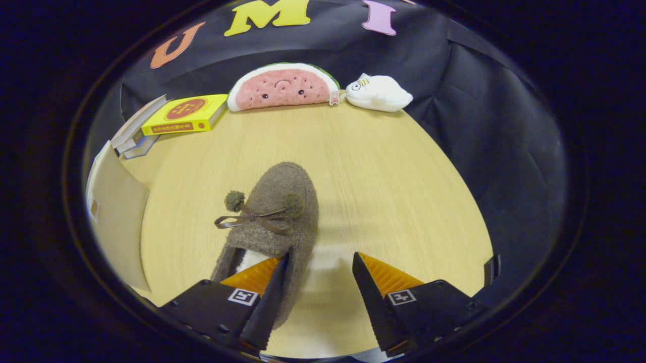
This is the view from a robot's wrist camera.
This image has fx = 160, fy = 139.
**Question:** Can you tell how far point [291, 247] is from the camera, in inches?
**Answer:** 5.2 inches

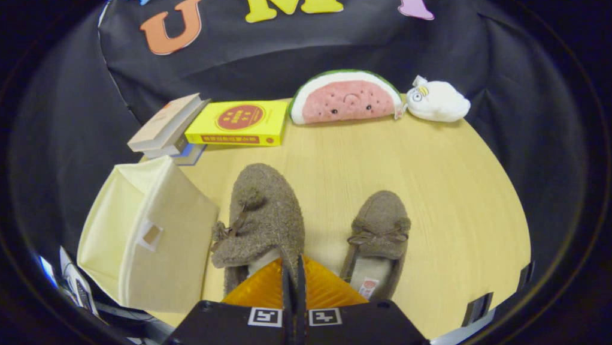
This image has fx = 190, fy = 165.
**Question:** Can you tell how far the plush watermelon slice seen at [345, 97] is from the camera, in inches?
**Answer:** 17.4 inches

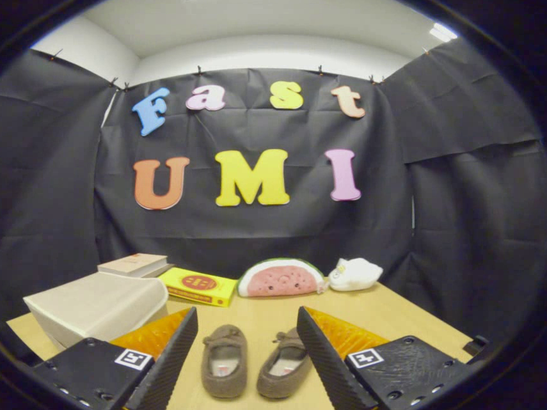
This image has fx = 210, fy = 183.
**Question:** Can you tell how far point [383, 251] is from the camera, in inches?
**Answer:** 39.6 inches

